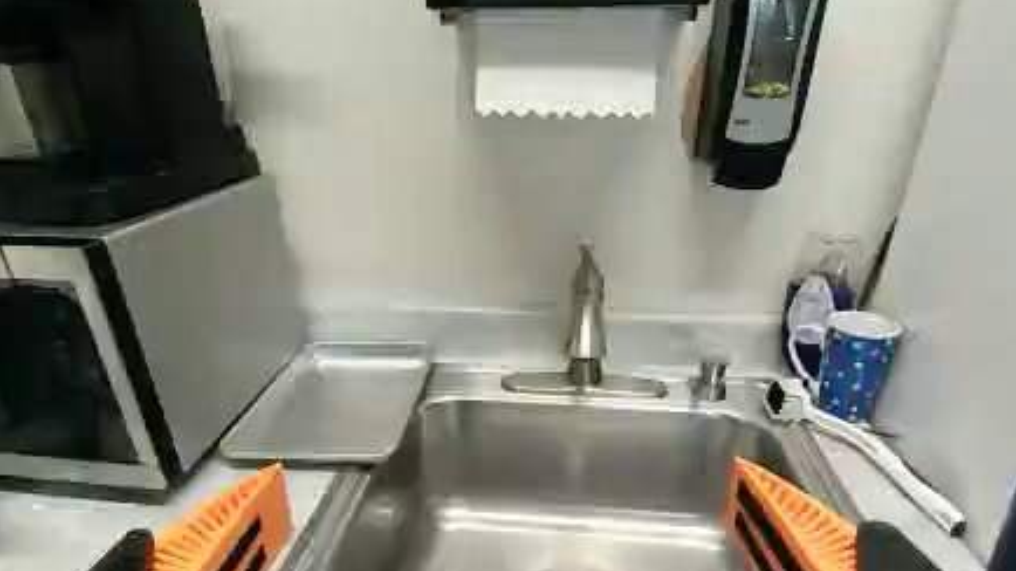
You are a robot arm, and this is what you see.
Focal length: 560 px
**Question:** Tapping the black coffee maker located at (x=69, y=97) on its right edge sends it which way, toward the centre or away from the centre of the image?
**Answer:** Away from the centre

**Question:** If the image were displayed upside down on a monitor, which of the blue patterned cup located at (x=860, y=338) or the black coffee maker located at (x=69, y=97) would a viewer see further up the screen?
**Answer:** The blue patterned cup

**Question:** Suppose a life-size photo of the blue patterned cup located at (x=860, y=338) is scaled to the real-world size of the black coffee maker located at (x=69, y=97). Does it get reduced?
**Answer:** No

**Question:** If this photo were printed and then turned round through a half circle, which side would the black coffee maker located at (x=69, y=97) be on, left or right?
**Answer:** Right

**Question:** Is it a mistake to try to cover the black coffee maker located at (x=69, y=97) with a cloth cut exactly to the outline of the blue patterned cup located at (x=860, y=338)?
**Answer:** Yes

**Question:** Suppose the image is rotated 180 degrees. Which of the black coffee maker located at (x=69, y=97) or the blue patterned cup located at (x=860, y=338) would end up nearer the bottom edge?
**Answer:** The black coffee maker

